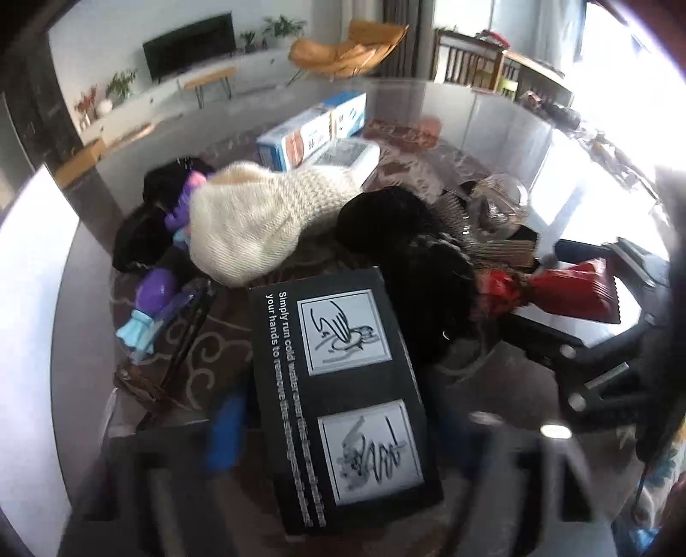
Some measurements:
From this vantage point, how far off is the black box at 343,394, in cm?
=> Roughly 8 cm.
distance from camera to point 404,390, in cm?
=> 8 cm or so.
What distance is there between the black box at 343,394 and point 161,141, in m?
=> I'd say 0.43 m.
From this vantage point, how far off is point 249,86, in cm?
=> It's 189 cm away.
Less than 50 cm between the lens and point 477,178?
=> Yes.
